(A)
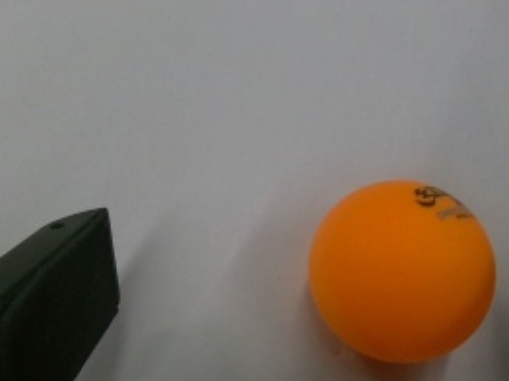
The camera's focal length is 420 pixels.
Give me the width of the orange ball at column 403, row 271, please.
3.7 cm.
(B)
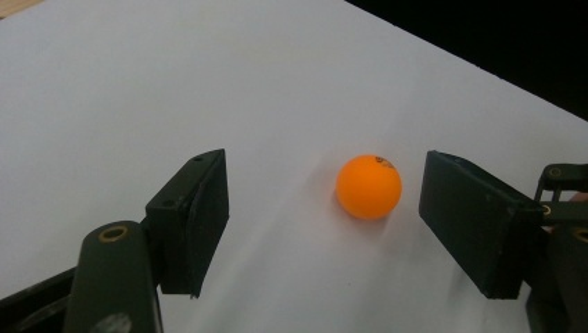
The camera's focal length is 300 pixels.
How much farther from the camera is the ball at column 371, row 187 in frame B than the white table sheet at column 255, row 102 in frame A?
3.8 cm.
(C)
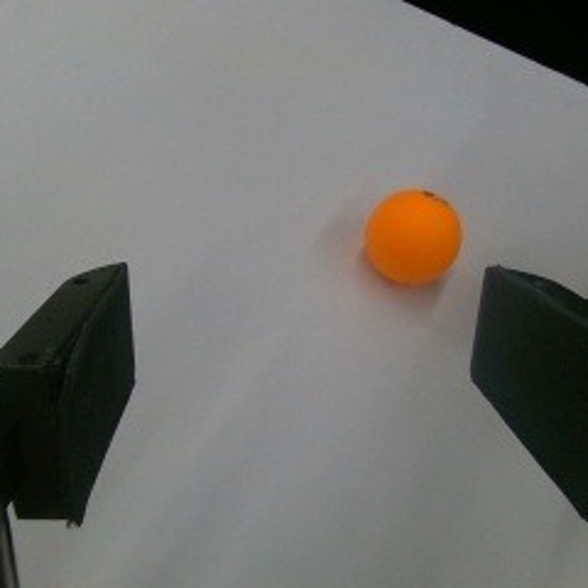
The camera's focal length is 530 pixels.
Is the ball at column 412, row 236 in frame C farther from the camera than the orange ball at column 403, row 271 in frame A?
Yes.
